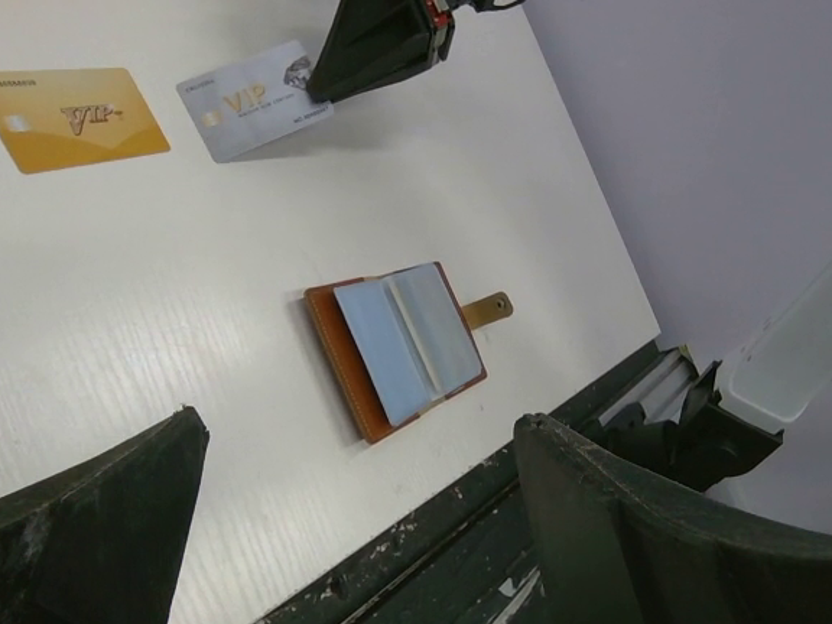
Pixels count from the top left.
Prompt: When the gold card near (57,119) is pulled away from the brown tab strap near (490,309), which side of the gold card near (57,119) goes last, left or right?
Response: Right

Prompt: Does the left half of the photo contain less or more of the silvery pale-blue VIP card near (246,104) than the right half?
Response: More

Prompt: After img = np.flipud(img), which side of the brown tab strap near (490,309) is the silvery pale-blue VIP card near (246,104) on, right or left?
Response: Left

